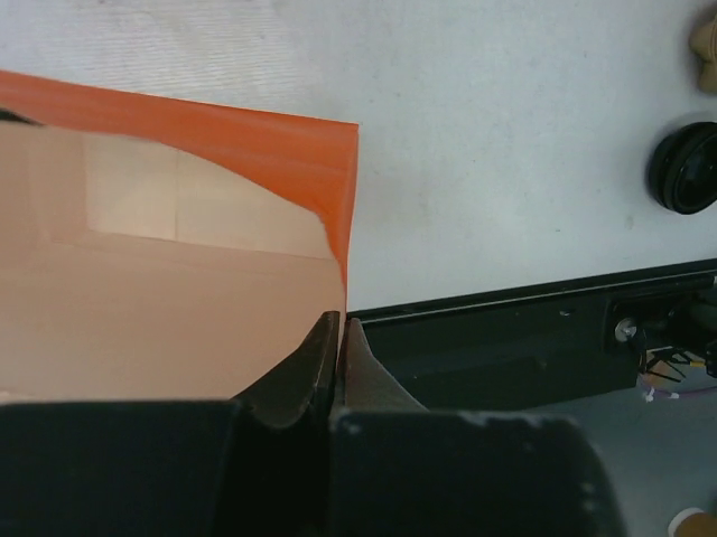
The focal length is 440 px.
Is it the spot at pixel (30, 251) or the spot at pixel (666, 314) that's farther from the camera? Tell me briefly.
the spot at pixel (666, 314)
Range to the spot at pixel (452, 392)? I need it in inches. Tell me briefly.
That's 19.1 in.
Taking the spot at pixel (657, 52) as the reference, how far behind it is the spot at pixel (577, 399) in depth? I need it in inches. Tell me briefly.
4.4 in.
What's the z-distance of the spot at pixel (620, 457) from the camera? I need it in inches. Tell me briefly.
Around 22.6 in.
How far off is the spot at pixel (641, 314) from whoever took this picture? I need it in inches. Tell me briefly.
The spot at pixel (641, 314) sits about 19.8 in away.
